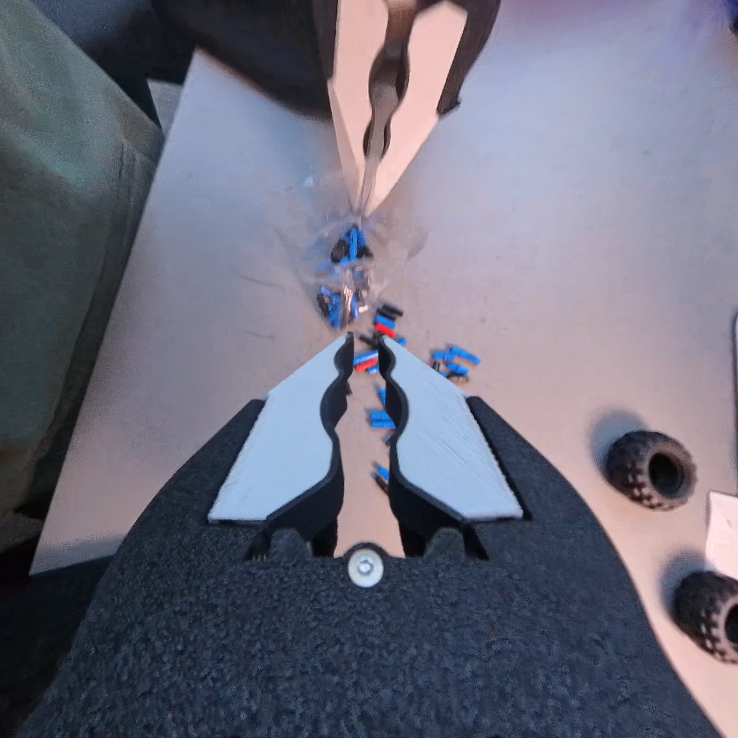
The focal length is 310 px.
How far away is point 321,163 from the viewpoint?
0.790ft

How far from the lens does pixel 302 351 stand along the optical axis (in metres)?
0.22

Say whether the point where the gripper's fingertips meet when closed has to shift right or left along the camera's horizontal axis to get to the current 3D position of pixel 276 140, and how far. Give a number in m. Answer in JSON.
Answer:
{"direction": "left", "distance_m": 0.071}

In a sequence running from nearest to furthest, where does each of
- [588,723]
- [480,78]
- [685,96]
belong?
[588,723] < [480,78] < [685,96]

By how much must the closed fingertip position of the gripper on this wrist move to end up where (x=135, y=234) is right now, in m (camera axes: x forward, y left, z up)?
(0.069, 0.167, 0.082)

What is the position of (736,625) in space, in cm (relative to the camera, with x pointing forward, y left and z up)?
(21.9, -25.9, -18.1)

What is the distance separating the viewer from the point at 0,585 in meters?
0.17

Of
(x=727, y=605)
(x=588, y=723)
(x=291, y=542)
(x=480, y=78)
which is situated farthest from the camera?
(x=480, y=78)

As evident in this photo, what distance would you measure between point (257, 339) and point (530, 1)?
40.4cm

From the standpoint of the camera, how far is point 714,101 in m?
0.30

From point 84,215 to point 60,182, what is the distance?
18mm

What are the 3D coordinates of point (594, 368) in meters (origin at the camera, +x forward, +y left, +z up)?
(0.248, -0.181, 0.000)

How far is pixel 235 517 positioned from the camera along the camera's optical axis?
0.208 ft

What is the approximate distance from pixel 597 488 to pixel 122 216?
393 mm

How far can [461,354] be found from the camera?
0.752 feet

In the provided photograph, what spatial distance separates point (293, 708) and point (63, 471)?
0.768ft

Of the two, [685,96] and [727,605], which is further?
[685,96]

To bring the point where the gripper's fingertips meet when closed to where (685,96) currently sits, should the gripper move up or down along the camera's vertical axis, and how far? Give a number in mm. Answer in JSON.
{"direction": "up", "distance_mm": 249}

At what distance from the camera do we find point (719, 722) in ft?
0.73

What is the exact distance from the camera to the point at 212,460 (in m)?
0.07

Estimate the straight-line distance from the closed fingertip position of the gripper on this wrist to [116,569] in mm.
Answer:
118

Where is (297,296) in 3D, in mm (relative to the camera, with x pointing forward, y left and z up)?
(224, 52, 52)

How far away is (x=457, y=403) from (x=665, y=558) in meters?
0.28

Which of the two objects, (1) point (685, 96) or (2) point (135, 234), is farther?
(1) point (685, 96)

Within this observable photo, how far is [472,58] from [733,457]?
0.35 m

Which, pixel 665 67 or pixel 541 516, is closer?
pixel 541 516

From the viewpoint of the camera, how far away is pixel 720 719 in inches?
8.82
